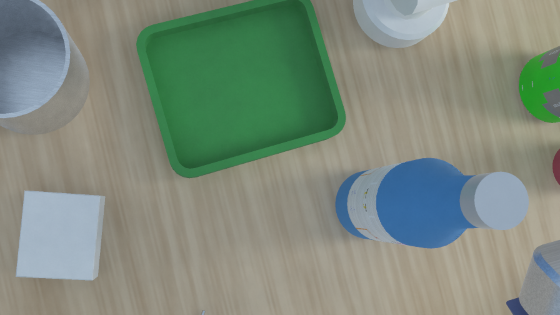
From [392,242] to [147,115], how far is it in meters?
0.228

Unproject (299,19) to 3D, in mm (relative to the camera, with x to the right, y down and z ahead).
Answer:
(17, -122, 547)

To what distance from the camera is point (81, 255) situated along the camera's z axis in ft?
1.554

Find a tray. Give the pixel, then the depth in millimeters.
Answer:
(240, 84), 534 millimeters

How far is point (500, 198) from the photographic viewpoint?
12.55 inches

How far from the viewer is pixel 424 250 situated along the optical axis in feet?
1.807

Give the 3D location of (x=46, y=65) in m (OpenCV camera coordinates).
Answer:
(-0.192, -0.076, 0.509)

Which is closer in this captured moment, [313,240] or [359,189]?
[359,189]

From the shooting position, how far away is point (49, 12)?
0.426 metres

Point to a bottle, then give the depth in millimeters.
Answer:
(427, 203), 372 millimeters

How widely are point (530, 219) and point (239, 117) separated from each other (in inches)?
11.15

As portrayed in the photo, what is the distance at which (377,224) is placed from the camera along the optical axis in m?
0.437

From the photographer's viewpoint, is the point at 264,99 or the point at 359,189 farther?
the point at 264,99

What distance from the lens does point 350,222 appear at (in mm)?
505

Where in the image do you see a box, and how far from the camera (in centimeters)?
(60, 235), 47.2 centimeters

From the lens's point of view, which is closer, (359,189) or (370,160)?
(359,189)

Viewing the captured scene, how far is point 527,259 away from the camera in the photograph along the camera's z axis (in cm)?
56.5

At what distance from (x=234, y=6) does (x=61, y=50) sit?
0.485 ft

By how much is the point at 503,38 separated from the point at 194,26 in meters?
0.287

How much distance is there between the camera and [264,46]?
1.773ft
